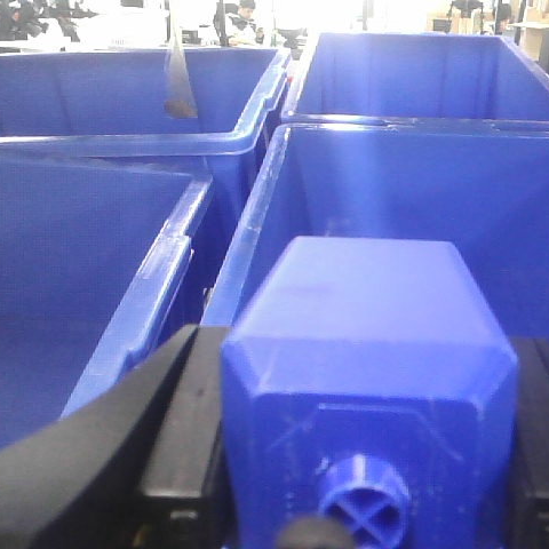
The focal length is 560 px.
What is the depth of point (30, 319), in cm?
56.3
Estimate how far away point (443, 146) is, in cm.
59.6
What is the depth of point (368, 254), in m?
0.111
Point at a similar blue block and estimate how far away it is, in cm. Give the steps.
Location: (371, 363)
Endpoints: (223, 393), (515, 393)
Size in the image = 515 - 223 = 292 px
Real size ≈ 3.9 cm
Depth = focal length · real size / size in the image = 560 · 3.9 / 292 = 7.5 cm
